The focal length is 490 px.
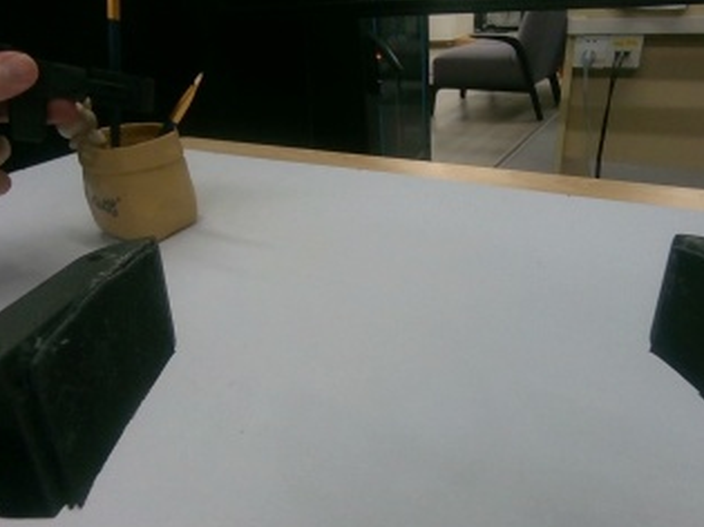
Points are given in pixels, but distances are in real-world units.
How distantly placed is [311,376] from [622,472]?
13.7 centimetres

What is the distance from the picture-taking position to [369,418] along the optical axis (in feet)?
0.689

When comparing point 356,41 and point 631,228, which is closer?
point 631,228

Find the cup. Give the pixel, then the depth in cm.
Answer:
[139,181], 36.2 cm

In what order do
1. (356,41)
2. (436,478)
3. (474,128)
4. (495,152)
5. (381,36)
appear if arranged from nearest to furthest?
(436,478) < (356,41) < (381,36) < (495,152) < (474,128)

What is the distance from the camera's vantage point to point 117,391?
0.246 feet

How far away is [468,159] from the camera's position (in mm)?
2665

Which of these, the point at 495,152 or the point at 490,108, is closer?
the point at 495,152

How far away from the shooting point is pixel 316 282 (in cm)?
31.5

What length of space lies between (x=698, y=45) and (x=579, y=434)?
143.0 cm

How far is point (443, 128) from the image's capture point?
326.6 centimetres

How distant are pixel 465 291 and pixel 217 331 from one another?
0.477 ft

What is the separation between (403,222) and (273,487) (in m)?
0.237

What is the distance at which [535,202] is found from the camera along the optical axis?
0.387 m

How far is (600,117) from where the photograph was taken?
139.9cm

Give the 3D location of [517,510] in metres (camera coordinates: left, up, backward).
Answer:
(-0.058, -0.086, -0.165)

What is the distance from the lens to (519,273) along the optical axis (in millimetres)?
297

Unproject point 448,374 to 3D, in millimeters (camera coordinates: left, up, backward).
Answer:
(-46, -53, -229)
